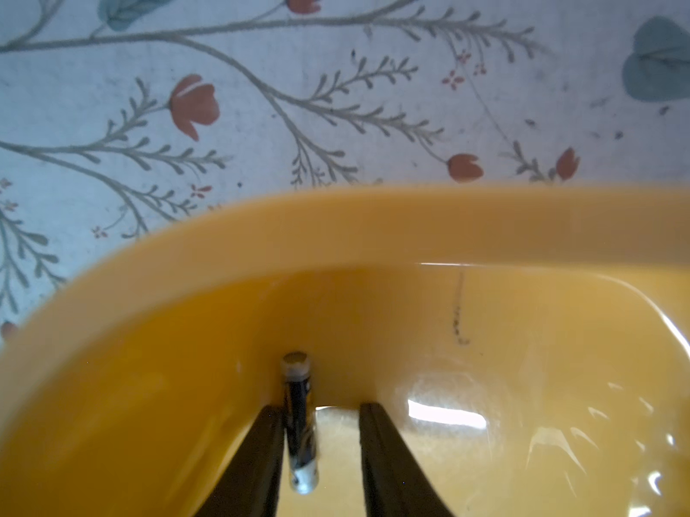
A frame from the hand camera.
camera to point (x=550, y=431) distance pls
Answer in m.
0.090 meters
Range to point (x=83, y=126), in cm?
8.0 centimeters
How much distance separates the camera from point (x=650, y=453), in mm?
90 millimeters
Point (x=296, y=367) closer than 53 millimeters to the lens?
no
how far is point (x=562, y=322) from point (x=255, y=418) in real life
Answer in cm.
9.4 centimeters
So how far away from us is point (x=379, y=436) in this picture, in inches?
3.0 inches
